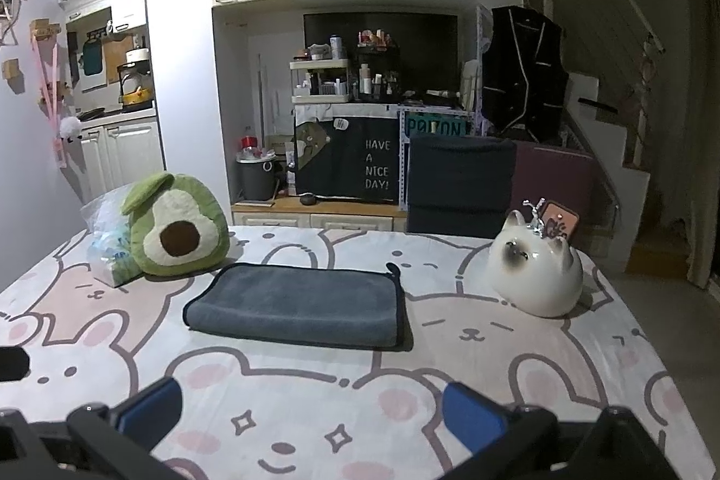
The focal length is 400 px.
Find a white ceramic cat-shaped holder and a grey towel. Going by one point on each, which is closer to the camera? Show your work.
White ceramic cat-shaped holder: at (531, 271), depth ≈ 51.9 cm
Grey towel: at (269, 302), depth ≈ 58.2 cm
Compare the depths: 51.9 < 58.2
Closer to the camera: white ceramic cat-shaped holder
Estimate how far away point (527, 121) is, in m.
1.757
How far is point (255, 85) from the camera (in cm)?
242.1
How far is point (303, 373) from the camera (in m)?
0.472
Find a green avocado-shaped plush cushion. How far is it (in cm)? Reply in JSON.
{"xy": [179, 232], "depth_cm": 65.5}
